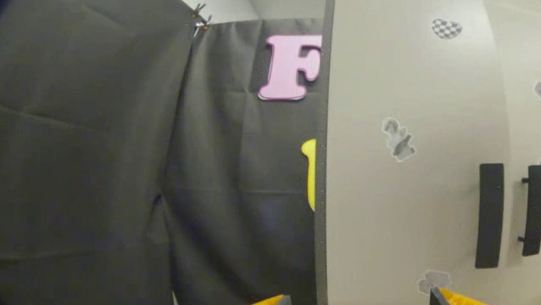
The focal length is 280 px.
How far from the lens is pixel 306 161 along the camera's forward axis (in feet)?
3.31

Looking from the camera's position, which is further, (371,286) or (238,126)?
(238,126)

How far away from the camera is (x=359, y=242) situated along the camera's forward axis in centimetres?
38.3

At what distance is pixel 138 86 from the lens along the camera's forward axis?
945 mm

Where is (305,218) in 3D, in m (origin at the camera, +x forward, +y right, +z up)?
(0.971, 0.122, -0.277)

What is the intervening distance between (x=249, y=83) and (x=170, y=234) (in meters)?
0.78

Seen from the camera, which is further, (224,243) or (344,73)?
(224,243)

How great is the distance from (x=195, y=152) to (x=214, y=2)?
148.9cm

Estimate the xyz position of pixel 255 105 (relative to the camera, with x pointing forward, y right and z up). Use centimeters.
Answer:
(108.7, -6.6, 21.1)

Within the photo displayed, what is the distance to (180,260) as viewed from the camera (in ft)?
3.34

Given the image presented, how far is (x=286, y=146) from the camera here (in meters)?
1.04

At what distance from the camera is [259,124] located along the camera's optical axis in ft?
3.51

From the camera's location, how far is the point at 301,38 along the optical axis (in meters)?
1.11

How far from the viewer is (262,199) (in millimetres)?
1012

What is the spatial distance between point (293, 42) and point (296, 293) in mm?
1188

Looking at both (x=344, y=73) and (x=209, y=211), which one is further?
(x=209, y=211)

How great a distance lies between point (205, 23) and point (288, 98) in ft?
2.22

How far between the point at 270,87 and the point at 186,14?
2.144ft

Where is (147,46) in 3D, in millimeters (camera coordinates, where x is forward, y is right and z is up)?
(960, -542, 476)

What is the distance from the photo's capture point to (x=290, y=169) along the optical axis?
3.331 feet

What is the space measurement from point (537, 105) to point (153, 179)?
1.18 m
